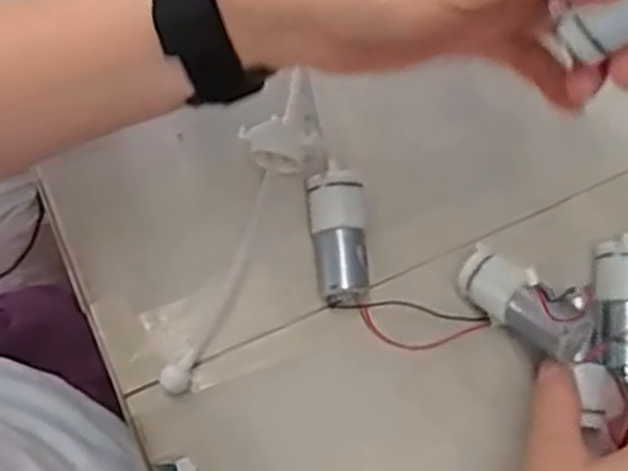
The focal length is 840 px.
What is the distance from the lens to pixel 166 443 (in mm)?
383

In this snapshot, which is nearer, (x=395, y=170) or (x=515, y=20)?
(x=515, y=20)

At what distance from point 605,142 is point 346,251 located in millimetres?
147

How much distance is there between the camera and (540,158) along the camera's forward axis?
16.84 inches

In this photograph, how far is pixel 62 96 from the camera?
31.9 cm

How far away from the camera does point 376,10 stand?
0.28 meters

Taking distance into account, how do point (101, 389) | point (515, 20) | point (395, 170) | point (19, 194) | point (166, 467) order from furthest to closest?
1. point (19, 194)
2. point (101, 389)
3. point (395, 170)
4. point (166, 467)
5. point (515, 20)

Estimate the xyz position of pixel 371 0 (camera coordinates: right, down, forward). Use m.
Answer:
(0.019, -0.077, 0.275)

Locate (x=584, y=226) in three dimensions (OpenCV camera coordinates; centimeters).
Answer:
(13.3, -0.5, 42.1)

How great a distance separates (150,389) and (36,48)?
0.17 meters

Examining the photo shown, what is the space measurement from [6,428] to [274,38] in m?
0.24

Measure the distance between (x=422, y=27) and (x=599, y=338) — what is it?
172 mm

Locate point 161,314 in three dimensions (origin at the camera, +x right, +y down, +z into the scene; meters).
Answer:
(-0.074, 0.038, 0.401)

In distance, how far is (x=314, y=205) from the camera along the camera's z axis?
0.40m

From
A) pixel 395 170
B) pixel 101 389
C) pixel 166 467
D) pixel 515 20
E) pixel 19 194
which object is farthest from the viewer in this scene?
pixel 19 194

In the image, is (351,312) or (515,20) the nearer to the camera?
(515,20)

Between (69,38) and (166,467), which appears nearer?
(69,38)

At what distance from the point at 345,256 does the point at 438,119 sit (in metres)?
0.09

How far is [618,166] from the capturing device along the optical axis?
427mm

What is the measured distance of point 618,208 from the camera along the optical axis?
0.42 m

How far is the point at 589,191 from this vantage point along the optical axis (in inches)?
16.71

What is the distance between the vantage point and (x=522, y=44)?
0.32 m

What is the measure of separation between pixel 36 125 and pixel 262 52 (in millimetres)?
101
